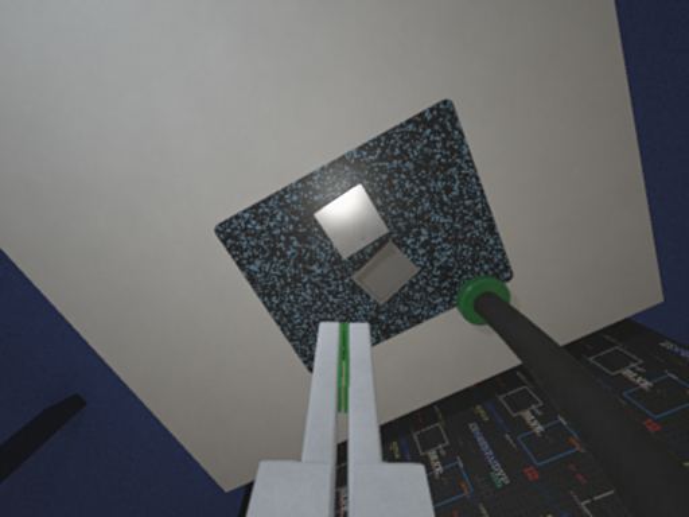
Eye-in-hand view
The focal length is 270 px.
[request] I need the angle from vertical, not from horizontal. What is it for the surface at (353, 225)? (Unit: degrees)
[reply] 90°
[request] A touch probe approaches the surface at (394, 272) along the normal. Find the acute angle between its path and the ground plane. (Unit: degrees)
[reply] 89°
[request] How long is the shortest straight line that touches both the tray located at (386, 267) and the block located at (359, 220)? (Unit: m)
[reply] 0.019 metres
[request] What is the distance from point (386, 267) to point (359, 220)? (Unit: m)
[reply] 0.101 metres
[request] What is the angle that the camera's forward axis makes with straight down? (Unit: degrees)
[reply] 17°
